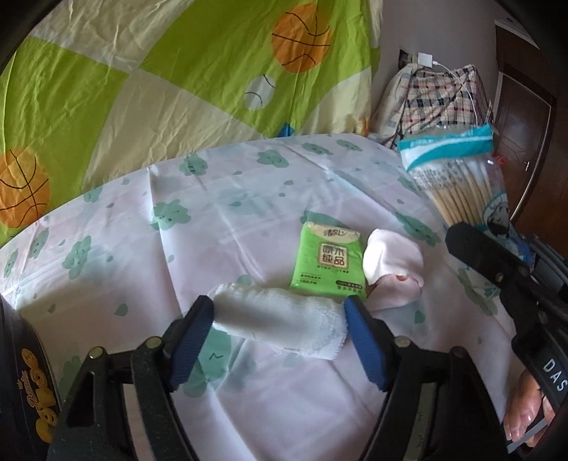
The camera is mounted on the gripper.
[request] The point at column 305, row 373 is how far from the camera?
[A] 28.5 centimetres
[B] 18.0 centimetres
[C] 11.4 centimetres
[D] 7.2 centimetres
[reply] [C]
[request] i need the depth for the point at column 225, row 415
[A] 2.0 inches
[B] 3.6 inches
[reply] [B]
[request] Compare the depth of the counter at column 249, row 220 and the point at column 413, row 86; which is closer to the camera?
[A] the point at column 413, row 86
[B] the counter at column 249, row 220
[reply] [B]
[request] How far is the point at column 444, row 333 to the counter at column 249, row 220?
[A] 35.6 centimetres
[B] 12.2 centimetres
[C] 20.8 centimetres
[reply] [C]
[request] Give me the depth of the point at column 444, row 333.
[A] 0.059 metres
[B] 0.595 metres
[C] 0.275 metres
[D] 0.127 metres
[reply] [D]
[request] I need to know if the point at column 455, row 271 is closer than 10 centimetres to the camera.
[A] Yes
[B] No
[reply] [B]
